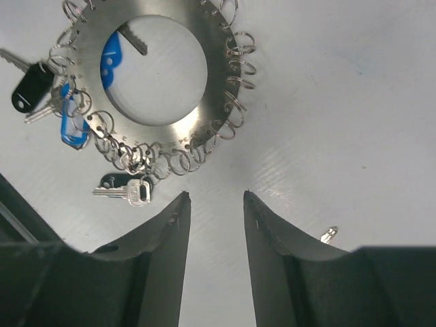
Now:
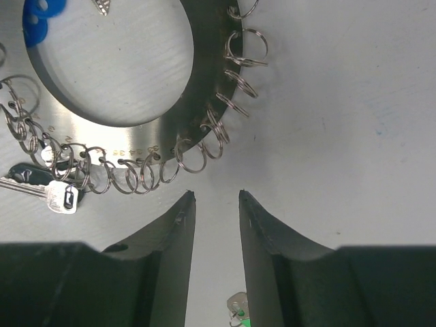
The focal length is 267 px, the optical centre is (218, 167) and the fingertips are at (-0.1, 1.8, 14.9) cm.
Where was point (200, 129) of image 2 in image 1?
[224, 111]
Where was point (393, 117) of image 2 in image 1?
[366, 58]
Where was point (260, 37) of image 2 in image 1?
[246, 34]
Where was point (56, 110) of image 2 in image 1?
[126, 124]
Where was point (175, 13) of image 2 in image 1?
[188, 39]
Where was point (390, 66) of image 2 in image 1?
[346, 23]
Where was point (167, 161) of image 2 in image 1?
[207, 141]
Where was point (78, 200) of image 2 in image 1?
[150, 192]
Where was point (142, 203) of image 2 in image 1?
[196, 180]
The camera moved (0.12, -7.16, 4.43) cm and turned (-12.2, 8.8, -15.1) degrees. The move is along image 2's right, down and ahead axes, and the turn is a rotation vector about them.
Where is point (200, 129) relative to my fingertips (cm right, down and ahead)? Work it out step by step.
In image 1: (224, 111)
Lens distortion: small
With the camera's turn undone = (224, 111) rotated by (12.2, -8.8, 15.1) degrees = (206, 46)
Shift in y = 46 − 129 = -83 px
Pixels from centre = 46 − 167 = -121 px
Depth = (focal length × move down − pixels from centre × move ahead) / shift = (267 × (-7.16) − (-121) × 4.43) / (-83) = (-1911.72 − (-536.03)) / (-83) = -1375.69 / (-83) = 16.6 cm
Right of the camera = (x − centre x) × depth / focal length = (200 − 218) × 16.6 / 267 = -1.1 cm
Down from the camera = (y − centre y) × depth / focal length = (129 − 167) × 16.6 / 267 = -2.4 cm
Offset = (right, down, depth) − fingertips = (-1.1, -2.4, 16.6) − (-0.1, 1.8, 14.9) = (-1.0, -4.2, 1.7) cm
Between the fingers? no
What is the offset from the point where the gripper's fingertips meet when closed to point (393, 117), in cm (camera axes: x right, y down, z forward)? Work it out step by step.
In image 1: (366, 58)
Lens distortion: small
With the camera's turn undone = (366, 58) rotated by (12.2, -8.8, 15.1) degrees = (358, 37)
Shift in y = 37 − 117 = -80 px
Pixels from centre = 37 − 167 = -130 px
Depth = (focal length × move down − pixels from centre × move ahead) / shift = (267 × (-7.16) − (-130) × 4.43) / (-80) = (-1911.72 − (-575.9)) / (-80) = -1335.82 / (-80) = 16.7 cm
Right of the camera = (x − centre x) × depth / focal length = (393 − 218) × 16.7 / 267 = 10.9 cm
Down from the camera = (y − centre y) × depth / focal length = (117 − 167) × 16.7 / 267 = -3.1 cm
Offset = (right, down, depth) − fingertips = (10.9, -3.1, 16.7) − (-0.1, 1.8, 14.9) = (11.0, -4.9, 1.8) cm
Between the fingers? no
